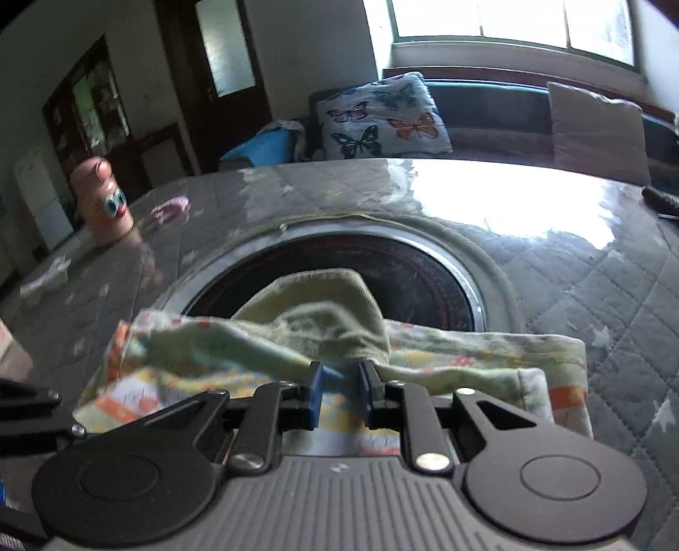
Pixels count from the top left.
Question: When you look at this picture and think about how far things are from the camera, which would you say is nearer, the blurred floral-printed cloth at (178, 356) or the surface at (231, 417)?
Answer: the surface at (231, 417)

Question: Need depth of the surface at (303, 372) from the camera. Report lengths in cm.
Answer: 16 cm

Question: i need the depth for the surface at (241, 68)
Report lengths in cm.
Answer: 202 cm

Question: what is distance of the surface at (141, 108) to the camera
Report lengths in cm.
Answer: 213 cm

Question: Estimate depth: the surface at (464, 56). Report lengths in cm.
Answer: 168 cm

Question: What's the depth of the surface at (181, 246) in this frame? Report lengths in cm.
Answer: 36 cm

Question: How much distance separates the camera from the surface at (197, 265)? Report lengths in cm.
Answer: 32 cm

